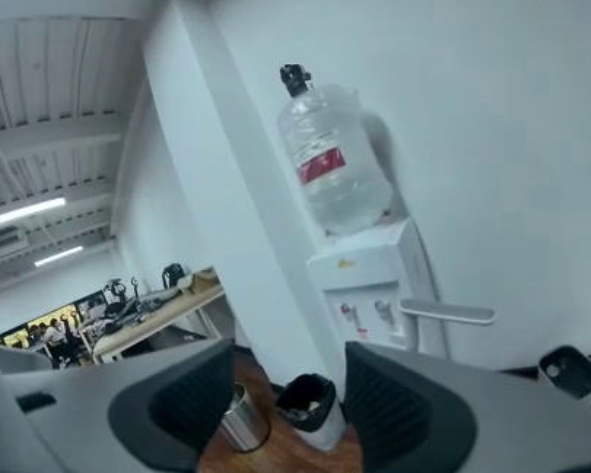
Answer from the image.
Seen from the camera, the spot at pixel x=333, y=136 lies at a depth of 56.5 cm.
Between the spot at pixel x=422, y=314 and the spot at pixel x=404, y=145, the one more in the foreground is the spot at pixel x=422, y=314.
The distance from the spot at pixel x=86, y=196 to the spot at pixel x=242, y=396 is 423.0 cm.
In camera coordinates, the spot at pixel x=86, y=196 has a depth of 293.6 cm.
